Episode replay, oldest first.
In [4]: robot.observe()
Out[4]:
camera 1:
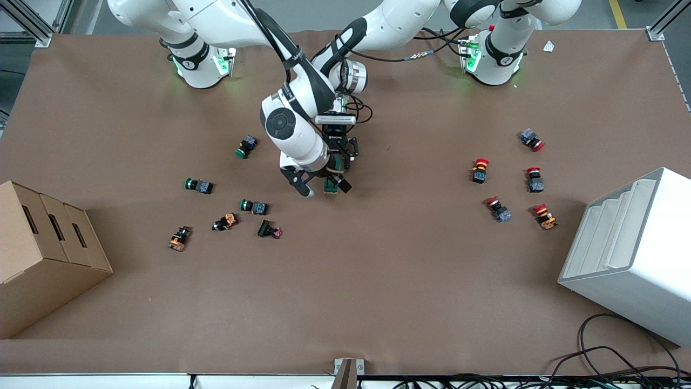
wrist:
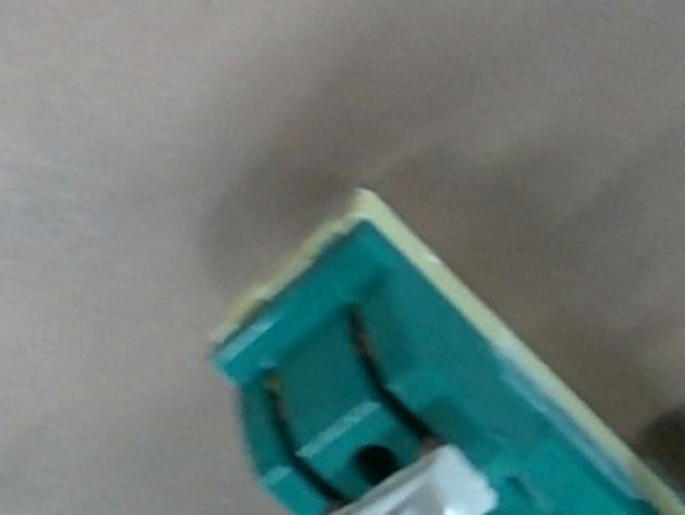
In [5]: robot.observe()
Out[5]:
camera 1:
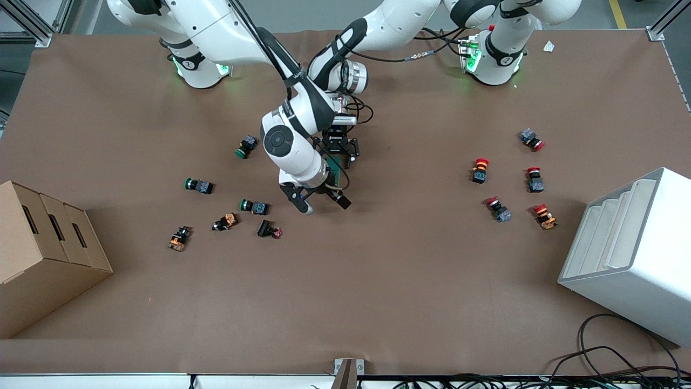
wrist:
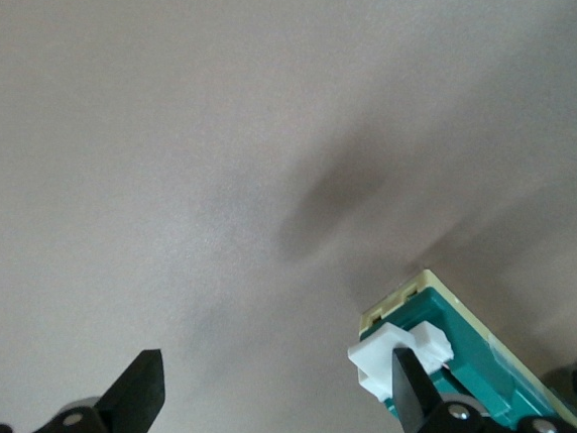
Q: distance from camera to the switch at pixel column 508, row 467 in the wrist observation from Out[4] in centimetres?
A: 17.1 centimeters
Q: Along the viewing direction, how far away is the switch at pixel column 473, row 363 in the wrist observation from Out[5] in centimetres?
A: 14.7 centimeters
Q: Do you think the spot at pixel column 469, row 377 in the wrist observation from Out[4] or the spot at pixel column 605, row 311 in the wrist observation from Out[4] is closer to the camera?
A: The spot at pixel column 469, row 377 in the wrist observation from Out[4]
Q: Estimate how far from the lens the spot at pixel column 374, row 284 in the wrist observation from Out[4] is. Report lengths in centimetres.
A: 18.0 centimeters
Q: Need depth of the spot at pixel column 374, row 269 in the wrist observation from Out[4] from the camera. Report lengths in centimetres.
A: 18.2 centimeters
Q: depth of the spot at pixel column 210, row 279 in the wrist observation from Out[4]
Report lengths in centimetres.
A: 21.1 centimeters
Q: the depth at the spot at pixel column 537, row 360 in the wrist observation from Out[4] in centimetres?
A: 20.8 centimeters
